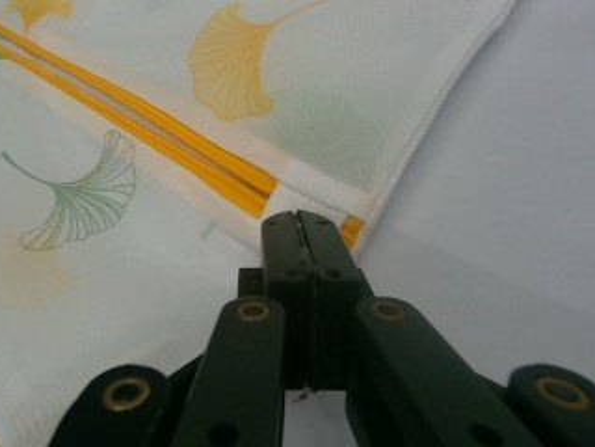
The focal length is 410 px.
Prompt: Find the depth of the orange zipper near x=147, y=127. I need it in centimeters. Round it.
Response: ~15 centimeters

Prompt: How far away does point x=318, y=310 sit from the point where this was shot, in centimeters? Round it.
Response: ~7 centimeters

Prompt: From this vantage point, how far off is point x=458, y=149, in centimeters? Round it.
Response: ~11 centimeters

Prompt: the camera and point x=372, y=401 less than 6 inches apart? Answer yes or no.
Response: yes

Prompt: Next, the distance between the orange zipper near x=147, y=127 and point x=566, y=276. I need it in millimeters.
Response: ~135 millimeters

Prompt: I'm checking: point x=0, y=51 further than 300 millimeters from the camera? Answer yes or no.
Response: no

